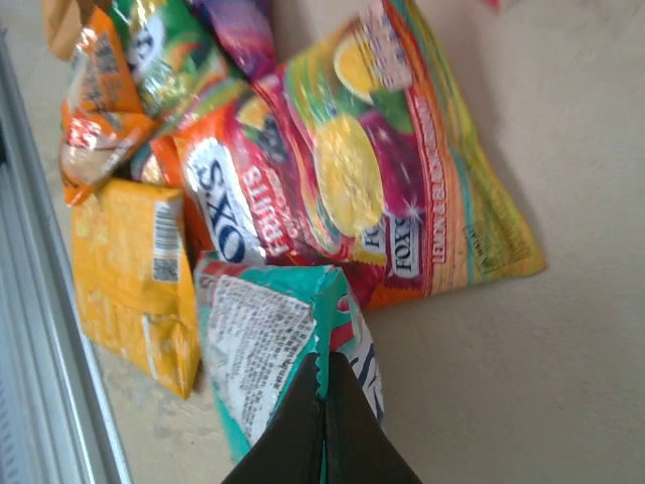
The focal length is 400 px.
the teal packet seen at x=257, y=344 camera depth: 12.8 cm
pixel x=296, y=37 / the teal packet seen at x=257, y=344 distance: 19.8 cm
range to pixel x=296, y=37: 24.6 cm
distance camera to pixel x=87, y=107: 22.4 cm
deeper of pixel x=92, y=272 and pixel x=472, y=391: pixel x=92, y=272
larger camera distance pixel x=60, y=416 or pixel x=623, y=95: pixel x=60, y=416
